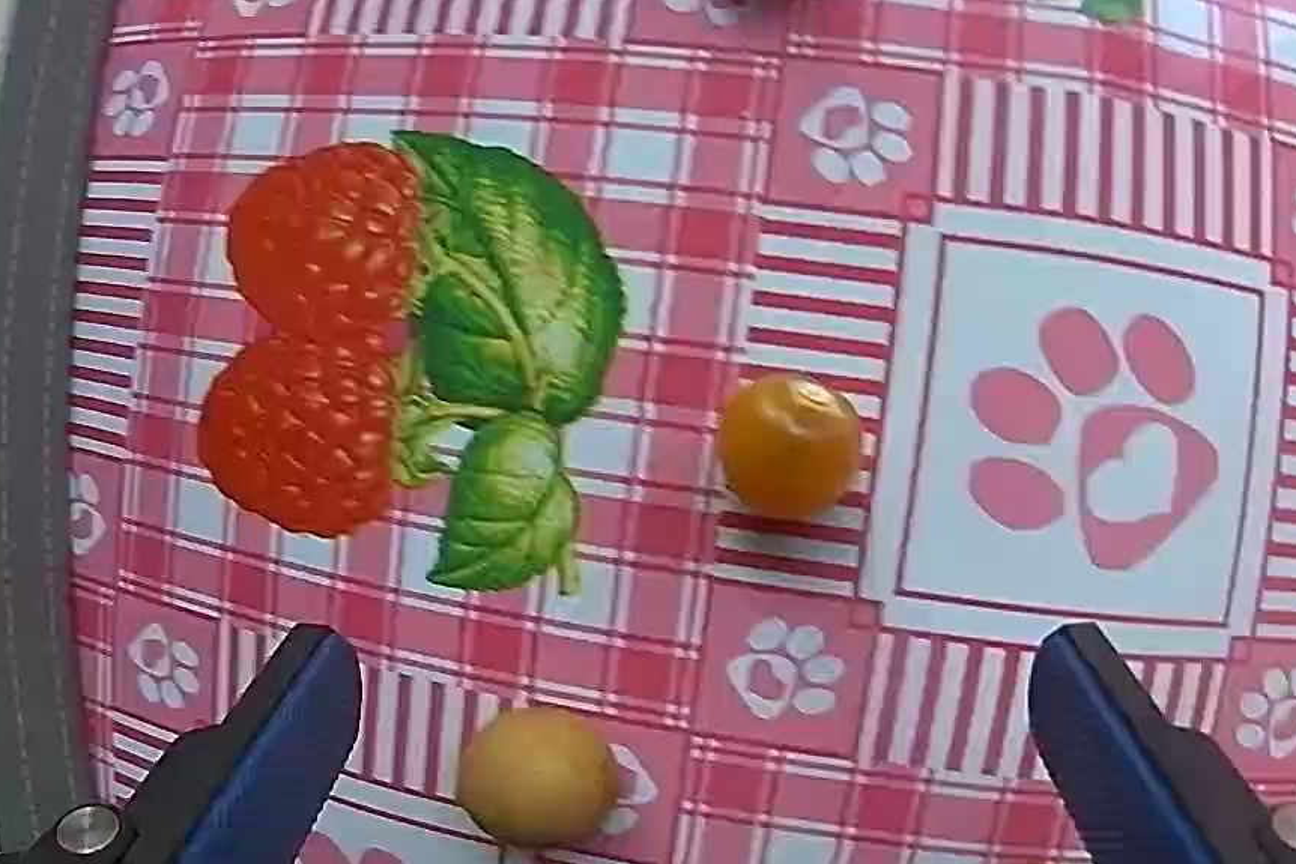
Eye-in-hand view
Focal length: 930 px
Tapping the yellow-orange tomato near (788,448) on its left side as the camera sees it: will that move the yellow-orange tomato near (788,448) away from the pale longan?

yes

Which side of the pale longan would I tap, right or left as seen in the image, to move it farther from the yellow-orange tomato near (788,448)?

right

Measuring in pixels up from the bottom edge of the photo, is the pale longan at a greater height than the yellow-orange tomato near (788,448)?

no

